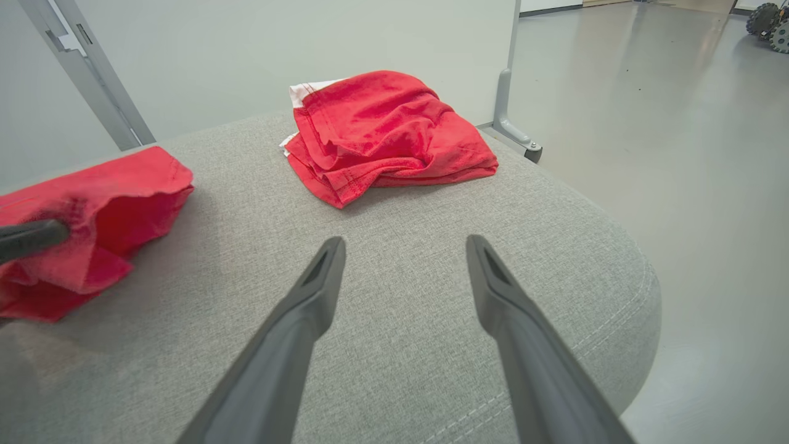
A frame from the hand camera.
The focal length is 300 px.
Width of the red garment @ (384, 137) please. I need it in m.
Around 0.183 meters.
